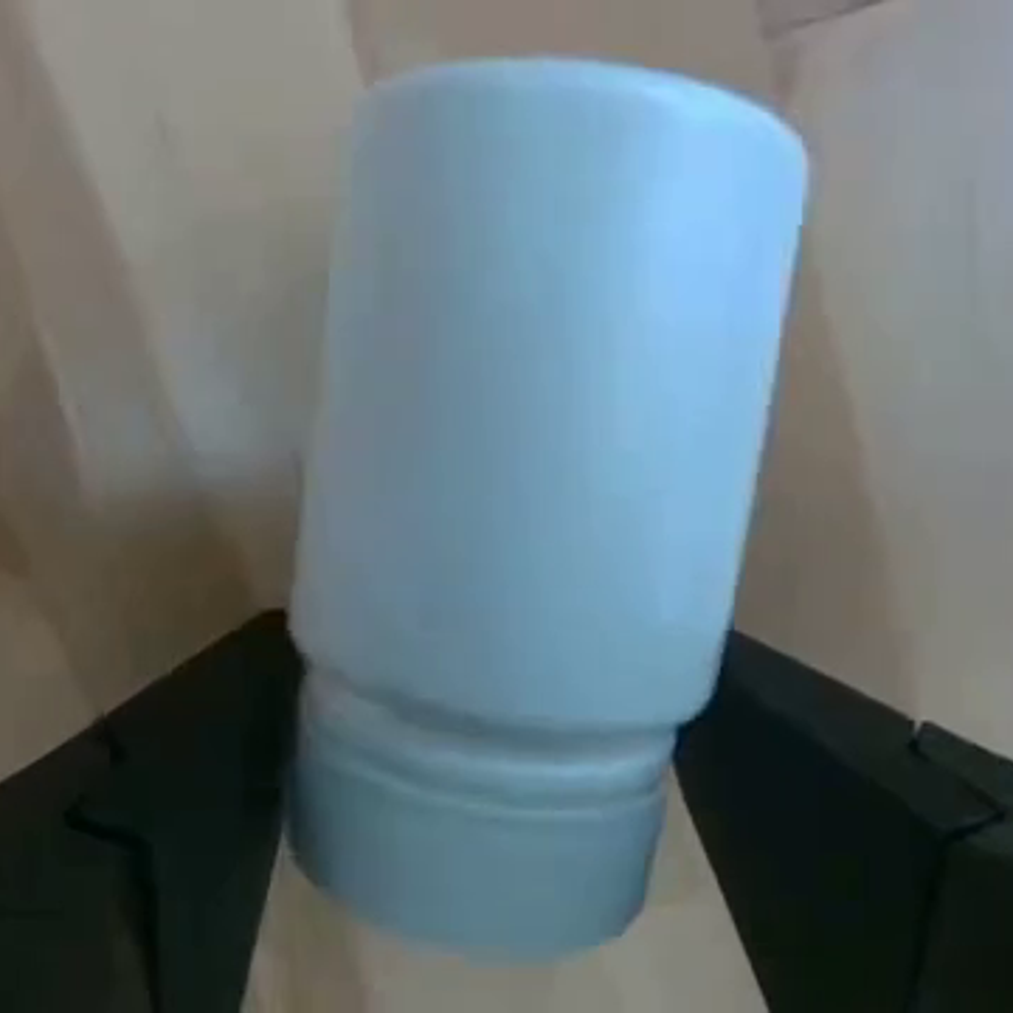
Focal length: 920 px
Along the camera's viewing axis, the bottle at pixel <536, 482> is 7.2 centimetres out.
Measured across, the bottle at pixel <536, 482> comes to 3.9 centimetres.
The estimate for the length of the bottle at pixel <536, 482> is 7.3 centimetres.
